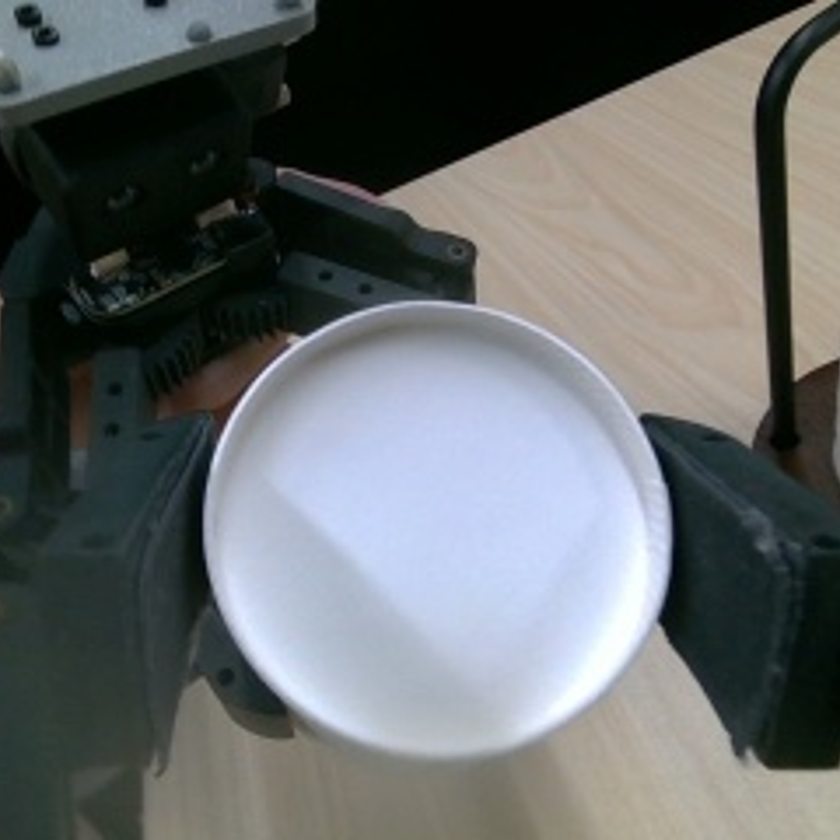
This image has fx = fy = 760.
**Any idea how wide the white paper cup located at (435, 526) is (centimetres)? Roughly is fine.**
5 centimeters.

